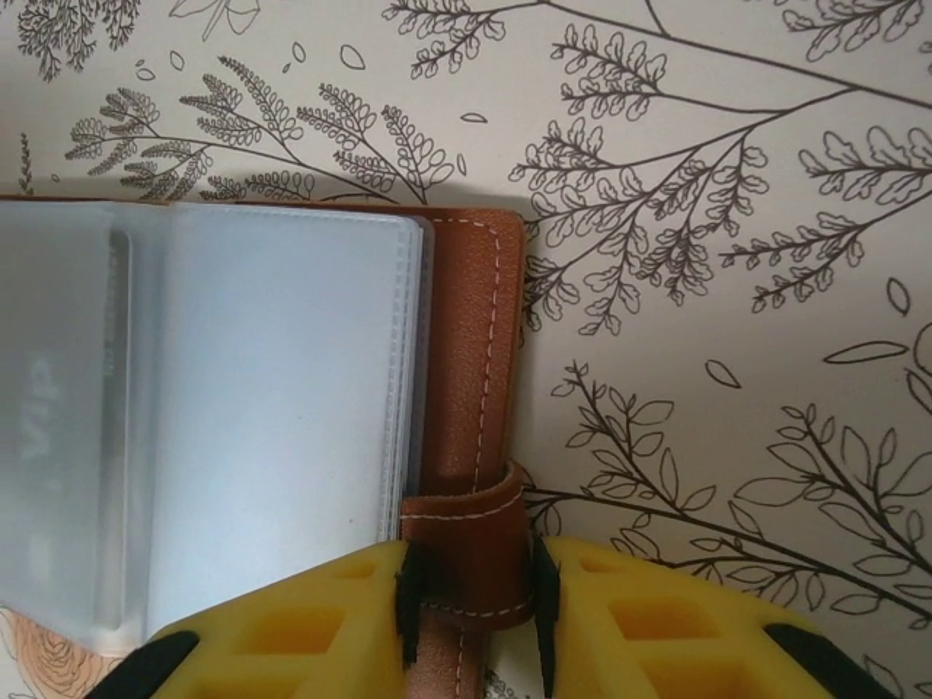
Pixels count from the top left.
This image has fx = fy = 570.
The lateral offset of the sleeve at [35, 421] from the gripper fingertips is 10.1 cm left.
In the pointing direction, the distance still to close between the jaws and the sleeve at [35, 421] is 4.2 cm.
